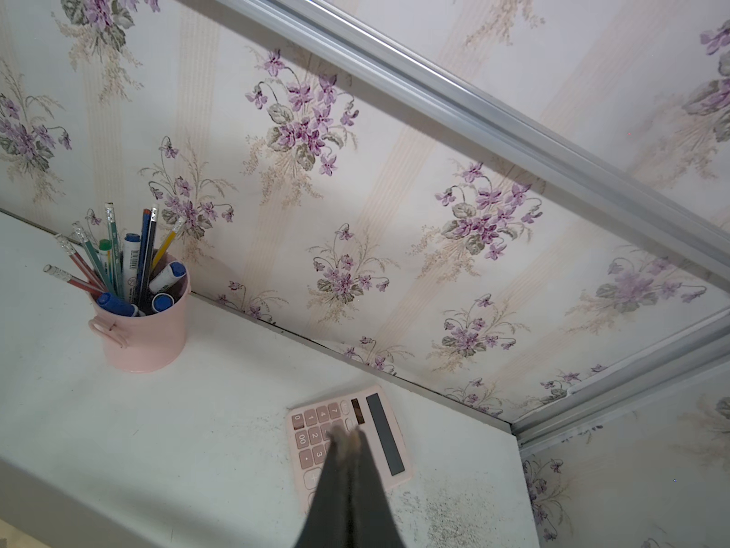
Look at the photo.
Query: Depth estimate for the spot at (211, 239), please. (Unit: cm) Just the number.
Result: 42.5
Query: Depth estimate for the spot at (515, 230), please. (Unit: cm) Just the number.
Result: 37.7
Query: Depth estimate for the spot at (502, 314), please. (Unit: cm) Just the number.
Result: 46.0
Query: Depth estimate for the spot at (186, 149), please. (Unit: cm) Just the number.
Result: 35.0
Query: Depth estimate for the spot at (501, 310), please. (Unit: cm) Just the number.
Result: 45.5
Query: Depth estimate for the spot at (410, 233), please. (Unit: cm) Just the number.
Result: 39.3
